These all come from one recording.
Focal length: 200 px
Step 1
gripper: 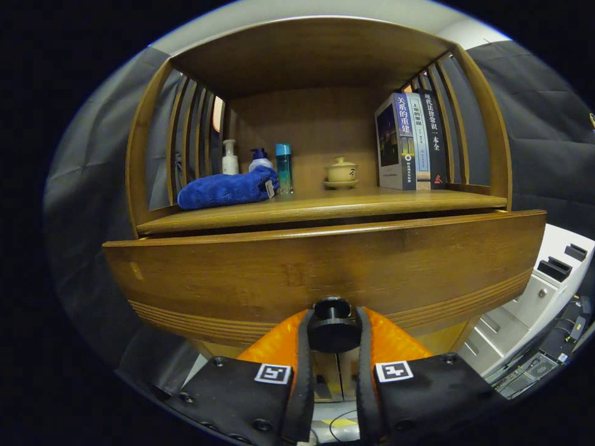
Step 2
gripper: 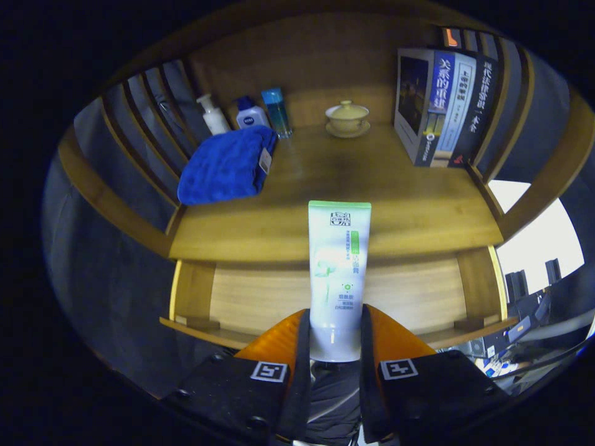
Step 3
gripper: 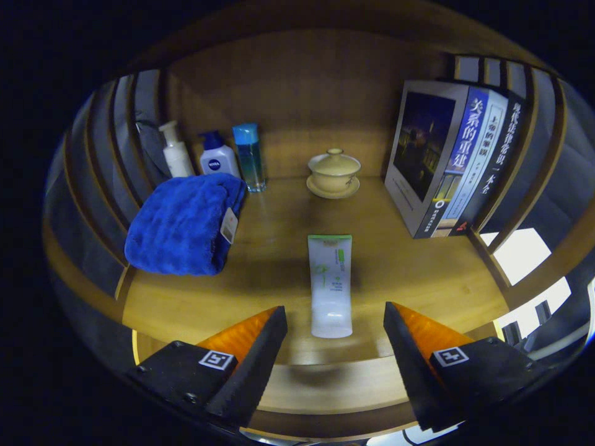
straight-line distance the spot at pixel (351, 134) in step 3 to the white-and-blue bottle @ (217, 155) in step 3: 25cm
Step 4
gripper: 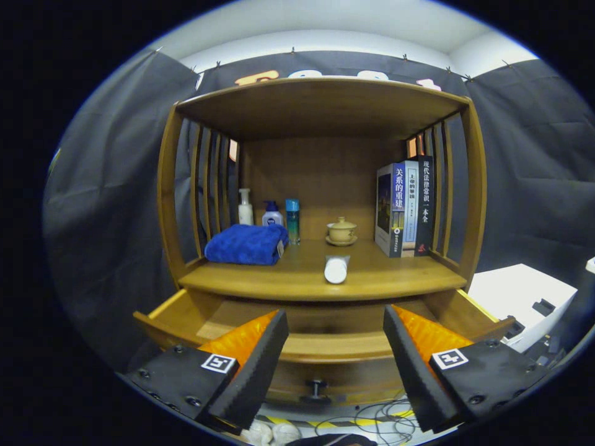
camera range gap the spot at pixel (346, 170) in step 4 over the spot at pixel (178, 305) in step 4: 32cm
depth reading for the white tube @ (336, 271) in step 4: 37cm
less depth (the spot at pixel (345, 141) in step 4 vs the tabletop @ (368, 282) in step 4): The tabletop @ (368, 282) in step 4
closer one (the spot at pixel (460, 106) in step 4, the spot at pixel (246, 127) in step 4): The spot at pixel (460, 106) in step 4
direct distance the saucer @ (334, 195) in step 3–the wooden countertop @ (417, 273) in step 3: 20cm
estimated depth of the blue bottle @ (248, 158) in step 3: 34cm
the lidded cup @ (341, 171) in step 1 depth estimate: 48cm
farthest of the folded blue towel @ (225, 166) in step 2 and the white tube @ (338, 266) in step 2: The folded blue towel
